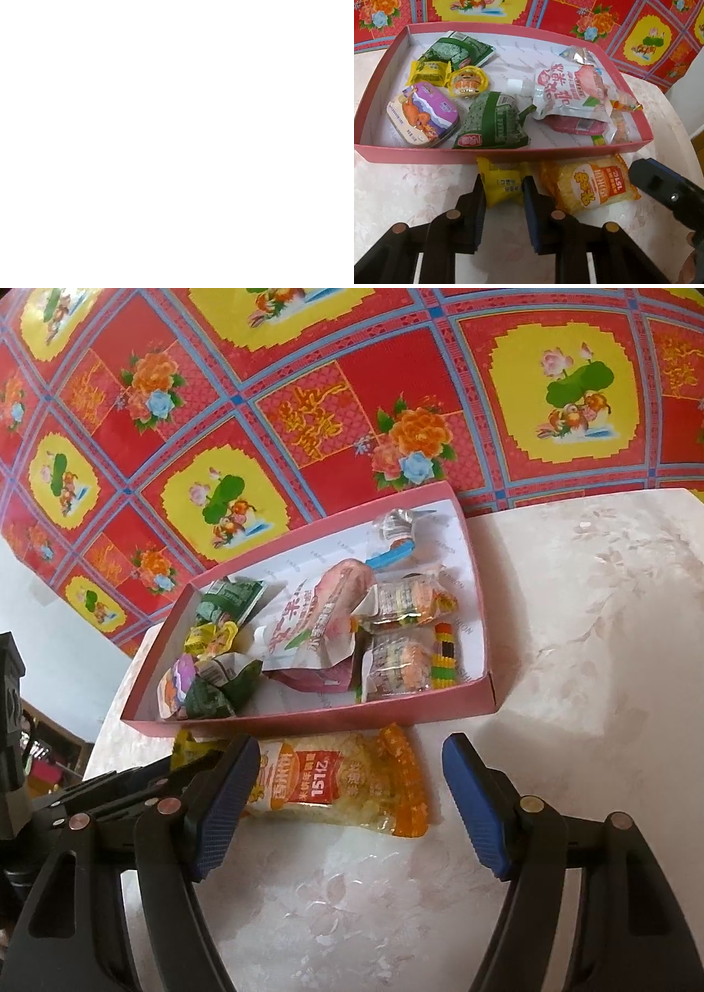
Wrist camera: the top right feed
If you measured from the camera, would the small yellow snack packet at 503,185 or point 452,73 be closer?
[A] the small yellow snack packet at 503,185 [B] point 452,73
[A]
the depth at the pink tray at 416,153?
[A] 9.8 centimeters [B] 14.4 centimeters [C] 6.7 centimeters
[A]
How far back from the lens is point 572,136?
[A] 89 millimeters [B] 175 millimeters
[B]
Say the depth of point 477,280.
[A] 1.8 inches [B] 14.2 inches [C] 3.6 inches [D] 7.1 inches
[C]
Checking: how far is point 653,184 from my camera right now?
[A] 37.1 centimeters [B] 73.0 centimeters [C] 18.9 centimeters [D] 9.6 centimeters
[D]
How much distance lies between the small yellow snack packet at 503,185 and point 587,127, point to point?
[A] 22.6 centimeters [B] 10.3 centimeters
[B]
